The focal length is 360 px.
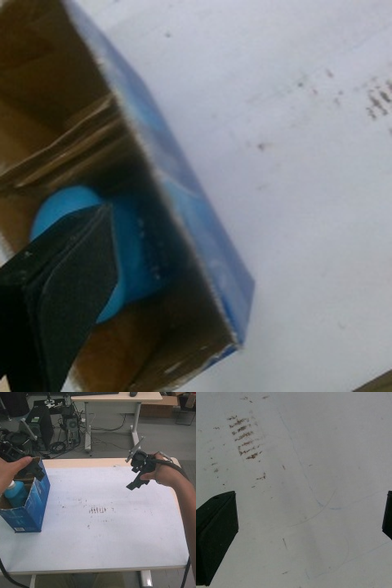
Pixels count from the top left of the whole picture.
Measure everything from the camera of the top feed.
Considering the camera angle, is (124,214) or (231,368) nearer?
(124,214)

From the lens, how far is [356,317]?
1.105 feet

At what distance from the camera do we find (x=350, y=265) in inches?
13.40

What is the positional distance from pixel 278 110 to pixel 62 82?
206 millimetres

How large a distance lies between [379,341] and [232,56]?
32.6 cm

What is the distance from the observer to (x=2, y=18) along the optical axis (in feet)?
0.794

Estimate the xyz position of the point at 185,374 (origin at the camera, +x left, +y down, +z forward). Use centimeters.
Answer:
(0.6, 10.1, 20.0)

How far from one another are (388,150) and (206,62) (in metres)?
0.207

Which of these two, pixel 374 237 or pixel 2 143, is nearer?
pixel 2 143

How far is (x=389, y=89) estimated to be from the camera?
13.49 inches

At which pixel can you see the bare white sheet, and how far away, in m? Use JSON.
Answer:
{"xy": [339, 203], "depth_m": 0.345}

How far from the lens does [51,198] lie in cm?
22.7

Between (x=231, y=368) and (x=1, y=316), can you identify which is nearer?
(x=1, y=316)

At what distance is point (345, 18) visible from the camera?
1.158 ft

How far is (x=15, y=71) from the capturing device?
0.289 m

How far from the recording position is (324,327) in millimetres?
341

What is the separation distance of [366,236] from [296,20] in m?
0.234

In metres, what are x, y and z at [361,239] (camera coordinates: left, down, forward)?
(-0.166, 0.043, 0.340)
